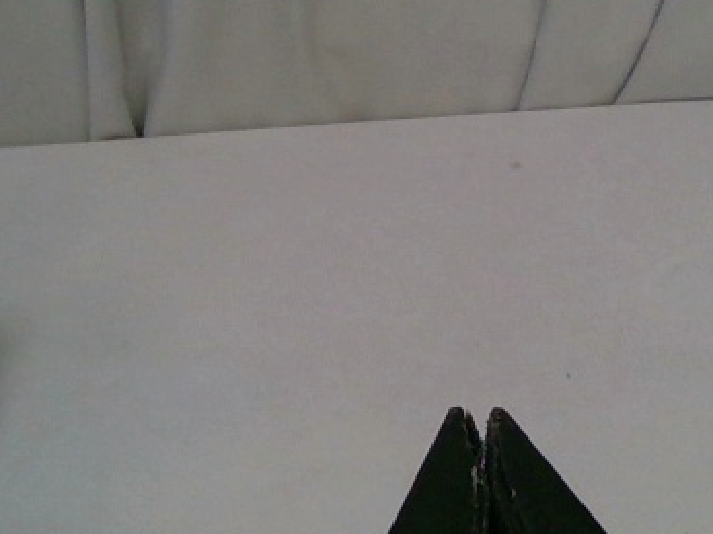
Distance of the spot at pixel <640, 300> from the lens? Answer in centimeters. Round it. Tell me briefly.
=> The spot at pixel <640, 300> appears at a camera distance of 42 centimeters.
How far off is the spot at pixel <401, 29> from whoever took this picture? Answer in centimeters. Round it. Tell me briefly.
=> The distance between the lens and the spot at pixel <401, 29> is 58 centimeters.
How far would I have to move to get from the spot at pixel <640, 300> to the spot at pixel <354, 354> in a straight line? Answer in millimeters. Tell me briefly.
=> The distance from the spot at pixel <640, 300> to the spot at pixel <354, 354> is 155 millimeters.
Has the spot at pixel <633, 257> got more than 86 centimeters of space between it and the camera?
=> no
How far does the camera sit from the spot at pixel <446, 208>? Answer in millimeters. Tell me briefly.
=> The camera is separated from the spot at pixel <446, 208> by 512 millimeters.
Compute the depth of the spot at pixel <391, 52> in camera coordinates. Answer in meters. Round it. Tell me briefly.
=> From where the picture was taken, the spot at pixel <391, 52> is about 0.59 meters away.
